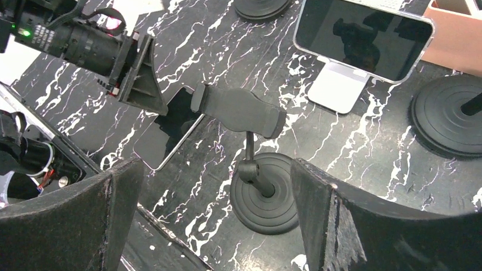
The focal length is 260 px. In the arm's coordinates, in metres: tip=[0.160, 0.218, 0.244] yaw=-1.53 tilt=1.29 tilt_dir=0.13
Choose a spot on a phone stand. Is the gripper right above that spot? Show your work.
Phone stand: at (261, 196)
Where the gripper would land: (270, 207)
Offset right in the image ≈ -0.010 m
Offset up in the image ≈ 0.014 m
Image right, in the arm's axes = (cos(yaw), sin(yaw)) = (cos(-1.53), sin(-1.53)) = (0.041, -0.999)
Image up, in the arm's axes = (-sin(yaw), cos(yaw)) = (0.999, 0.041)
Move = offset right · image right + offset up · image up = -0.010 · (0.041, -0.999) + 0.014 · (0.999, 0.041) = (0.014, 0.011) m
New position = tip + move = (0.160, 0.218) + (0.014, 0.011) = (0.174, 0.229) m
Distance to move = √(0.014² + 0.011²) = 0.018 m
Lined up (within 0.02 m)? 0.018 < 0.02, so yes
